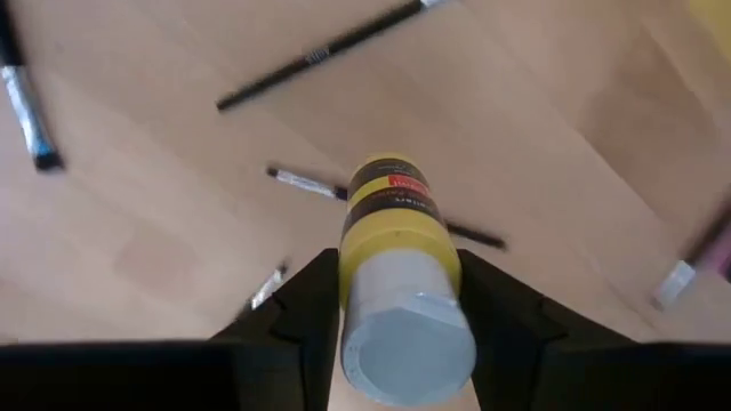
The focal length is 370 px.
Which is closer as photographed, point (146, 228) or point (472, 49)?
point (472, 49)

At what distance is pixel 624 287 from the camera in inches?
9.28

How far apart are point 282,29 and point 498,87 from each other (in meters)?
0.104

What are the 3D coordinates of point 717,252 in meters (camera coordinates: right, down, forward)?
(0.208, 0.030, 0.216)

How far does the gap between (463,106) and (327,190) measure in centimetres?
8.2

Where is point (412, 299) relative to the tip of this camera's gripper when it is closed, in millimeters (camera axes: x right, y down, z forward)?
(-1, 1, -36)

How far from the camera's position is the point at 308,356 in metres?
0.066

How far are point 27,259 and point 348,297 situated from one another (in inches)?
9.37

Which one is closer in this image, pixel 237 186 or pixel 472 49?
pixel 472 49

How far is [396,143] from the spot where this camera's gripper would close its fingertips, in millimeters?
94

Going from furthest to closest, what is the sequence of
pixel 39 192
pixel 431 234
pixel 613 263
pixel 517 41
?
pixel 613 263
pixel 39 192
pixel 517 41
pixel 431 234

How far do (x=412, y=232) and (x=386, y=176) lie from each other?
0.038 metres

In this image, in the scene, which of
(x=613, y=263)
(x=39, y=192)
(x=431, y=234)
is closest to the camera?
(x=431, y=234)

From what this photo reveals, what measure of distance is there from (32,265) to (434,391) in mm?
259

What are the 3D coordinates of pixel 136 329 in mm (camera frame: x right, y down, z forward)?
(-153, 85, 247)

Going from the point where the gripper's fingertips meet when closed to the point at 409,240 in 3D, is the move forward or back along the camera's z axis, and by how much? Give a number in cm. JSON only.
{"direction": "back", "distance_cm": 1.7}

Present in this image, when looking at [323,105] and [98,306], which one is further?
[98,306]

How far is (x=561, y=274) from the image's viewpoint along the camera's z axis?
0.756ft

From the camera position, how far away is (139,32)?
164 mm

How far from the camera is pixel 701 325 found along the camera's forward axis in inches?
9.94

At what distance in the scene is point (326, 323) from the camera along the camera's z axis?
0.079m

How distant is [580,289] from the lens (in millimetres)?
236

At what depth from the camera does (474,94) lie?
0.586 ft

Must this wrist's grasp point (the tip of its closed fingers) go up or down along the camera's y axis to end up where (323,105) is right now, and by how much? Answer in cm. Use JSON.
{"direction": "up", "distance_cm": 6.6}

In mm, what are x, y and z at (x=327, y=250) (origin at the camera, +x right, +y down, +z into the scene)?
(-10, 13, 103)

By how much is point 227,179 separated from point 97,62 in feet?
0.256

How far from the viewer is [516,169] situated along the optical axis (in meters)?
0.197
